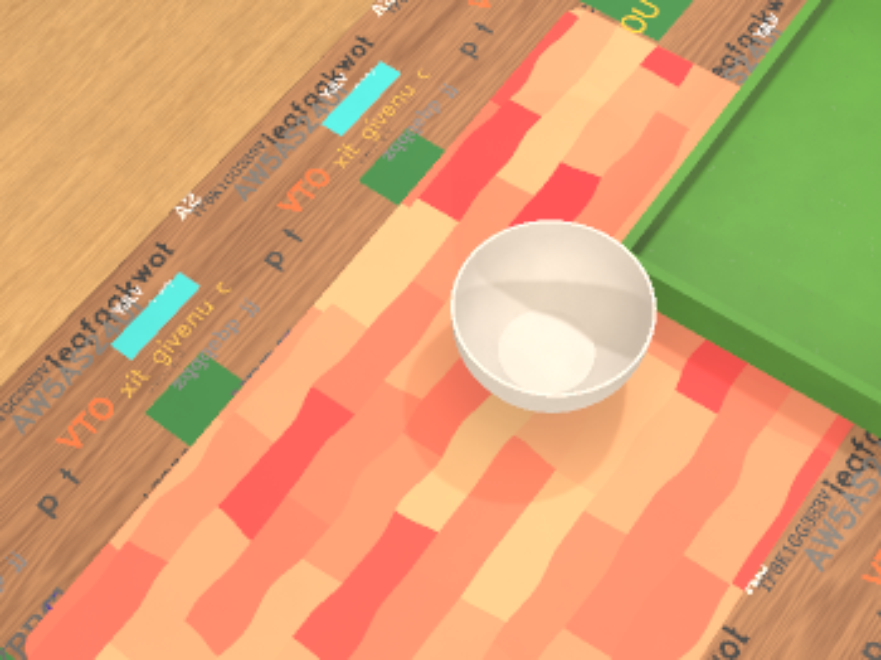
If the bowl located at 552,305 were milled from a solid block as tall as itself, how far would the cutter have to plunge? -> About 5.6 centimeters.
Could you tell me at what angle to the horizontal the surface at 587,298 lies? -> About 44°.
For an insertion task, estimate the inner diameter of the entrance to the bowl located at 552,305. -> About 11.5 centimeters.
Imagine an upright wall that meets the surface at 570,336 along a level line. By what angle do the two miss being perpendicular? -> About 0°.
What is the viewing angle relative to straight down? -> About 29°.
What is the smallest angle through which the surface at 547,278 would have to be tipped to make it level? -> About 49°.
